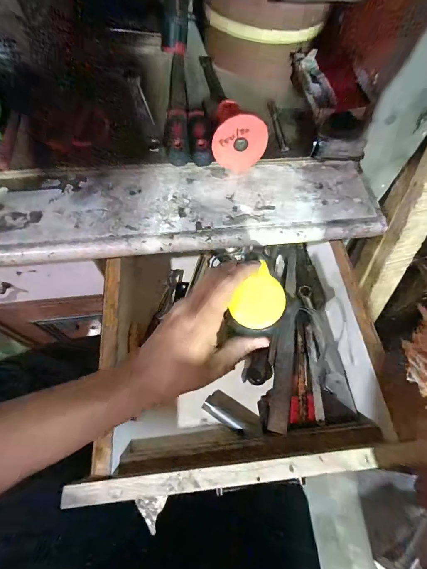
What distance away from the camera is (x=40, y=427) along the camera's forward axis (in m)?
0.309

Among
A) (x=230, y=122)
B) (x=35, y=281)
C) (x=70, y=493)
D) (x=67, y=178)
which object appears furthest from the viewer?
(x=35, y=281)

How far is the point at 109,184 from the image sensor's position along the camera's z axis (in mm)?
414

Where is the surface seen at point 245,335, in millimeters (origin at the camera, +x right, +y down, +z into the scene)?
(32, 51, 292)

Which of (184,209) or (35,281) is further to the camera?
(35,281)

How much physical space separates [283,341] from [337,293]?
106 mm

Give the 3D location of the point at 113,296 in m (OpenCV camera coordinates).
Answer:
(-0.132, 0.016, 0.383)

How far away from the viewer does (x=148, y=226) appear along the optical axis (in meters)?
0.383

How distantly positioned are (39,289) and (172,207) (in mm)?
279

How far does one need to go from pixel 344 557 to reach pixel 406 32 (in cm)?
118.0

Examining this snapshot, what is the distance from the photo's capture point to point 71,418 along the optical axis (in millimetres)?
324

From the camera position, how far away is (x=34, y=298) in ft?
1.626

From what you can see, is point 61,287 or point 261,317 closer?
point 261,317

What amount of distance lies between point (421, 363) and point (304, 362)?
0.183 metres

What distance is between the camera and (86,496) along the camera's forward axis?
0.277 metres

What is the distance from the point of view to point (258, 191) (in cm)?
41.1

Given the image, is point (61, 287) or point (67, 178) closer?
point (67, 178)

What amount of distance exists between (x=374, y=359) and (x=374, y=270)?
473mm

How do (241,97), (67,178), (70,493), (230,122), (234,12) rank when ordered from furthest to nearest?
1. (234,12)
2. (241,97)
3. (67,178)
4. (230,122)
5. (70,493)

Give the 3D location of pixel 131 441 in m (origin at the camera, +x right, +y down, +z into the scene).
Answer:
(-0.108, 0.205, 0.380)

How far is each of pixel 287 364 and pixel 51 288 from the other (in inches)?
16.21

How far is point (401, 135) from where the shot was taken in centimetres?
49.0

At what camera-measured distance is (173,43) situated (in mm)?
530
